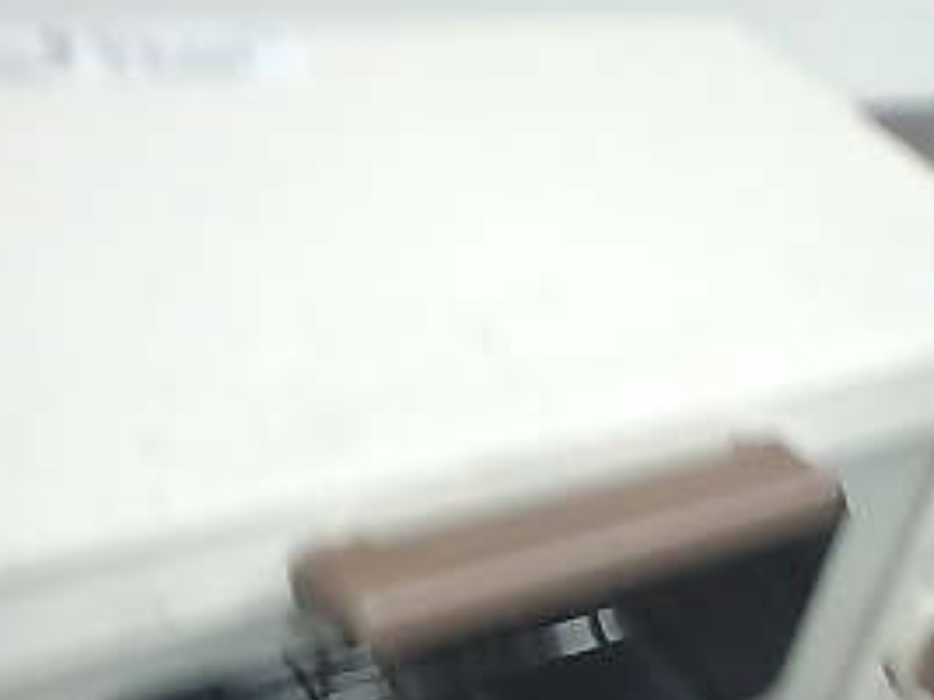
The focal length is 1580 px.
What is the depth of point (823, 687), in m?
0.525
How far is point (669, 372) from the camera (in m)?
0.392
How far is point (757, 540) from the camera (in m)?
0.384
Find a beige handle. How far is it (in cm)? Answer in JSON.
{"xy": [411, 593], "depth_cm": 32.3}
